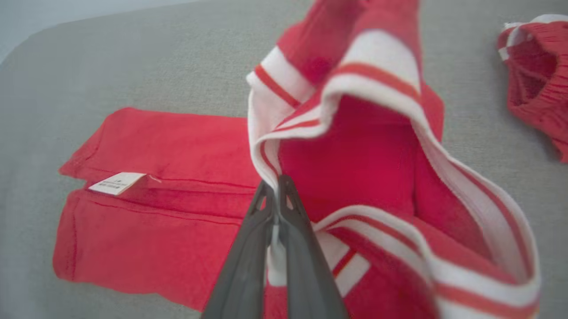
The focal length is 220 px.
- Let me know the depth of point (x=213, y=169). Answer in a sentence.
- Measured from the camera, point (x=213, y=169) is 0.192 metres away.
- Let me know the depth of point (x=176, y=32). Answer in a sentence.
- Measured from the camera, point (x=176, y=32) is 0.289 metres away.
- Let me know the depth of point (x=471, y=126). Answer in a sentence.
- Measured from the camera, point (x=471, y=126) is 0.183 metres away.
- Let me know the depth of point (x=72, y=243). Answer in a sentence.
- Measured from the camera, point (x=72, y=243) is 0.191 metres away.
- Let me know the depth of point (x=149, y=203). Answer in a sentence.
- Measured from the camera, point (x=149, y=203) is 0.194 metres away.
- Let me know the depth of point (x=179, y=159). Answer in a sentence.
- Measured from the camera, point (x=179, y=159) is 0.202 metres away.
